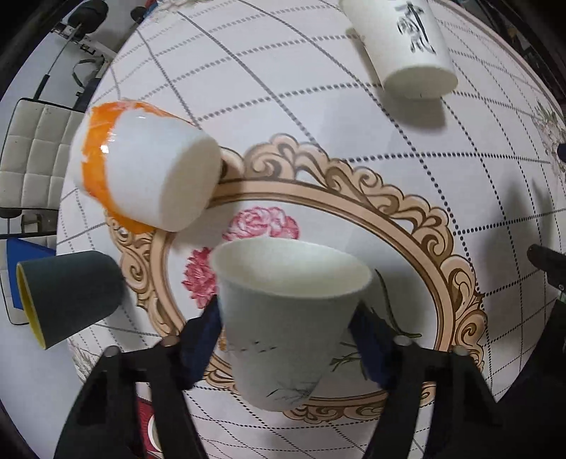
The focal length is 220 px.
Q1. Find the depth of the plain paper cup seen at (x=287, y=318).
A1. 6.9 centimetres.

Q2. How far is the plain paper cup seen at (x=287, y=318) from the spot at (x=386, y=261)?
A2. 9.0 centimetres.

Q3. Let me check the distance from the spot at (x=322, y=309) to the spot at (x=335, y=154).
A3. 9.9 centimetres.

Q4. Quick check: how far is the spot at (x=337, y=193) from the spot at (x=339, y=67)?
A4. 10.0 centimetres.

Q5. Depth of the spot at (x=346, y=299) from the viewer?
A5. 7.5 centimetres.

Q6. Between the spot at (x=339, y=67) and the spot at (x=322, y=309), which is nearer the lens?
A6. The spot at (x=322, y=309).

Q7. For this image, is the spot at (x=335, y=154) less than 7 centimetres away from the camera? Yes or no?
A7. No.

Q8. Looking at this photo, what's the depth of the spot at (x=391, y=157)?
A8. 12.2 centimetres.

